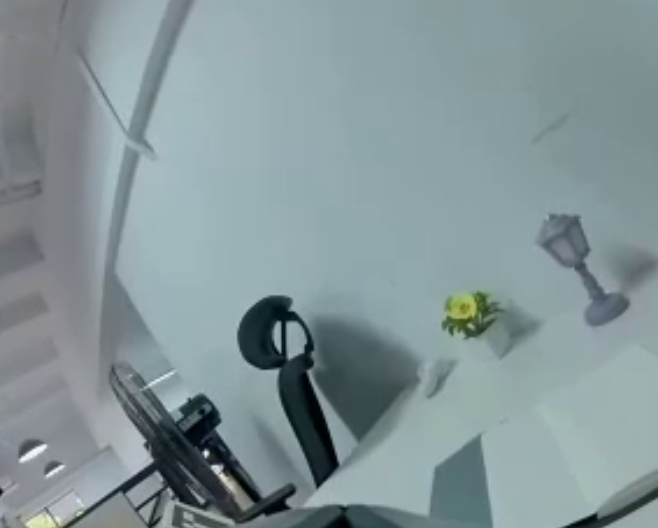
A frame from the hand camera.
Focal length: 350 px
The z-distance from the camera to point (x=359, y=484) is 50.3 cm.
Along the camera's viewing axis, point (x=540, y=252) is 60.3 cm out.
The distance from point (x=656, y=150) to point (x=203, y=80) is 115.9 cm.
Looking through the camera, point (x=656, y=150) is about 43.7 cm away.
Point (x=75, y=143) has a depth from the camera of 171.3 cm.
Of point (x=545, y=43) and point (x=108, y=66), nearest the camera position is point (x=545, y=43).
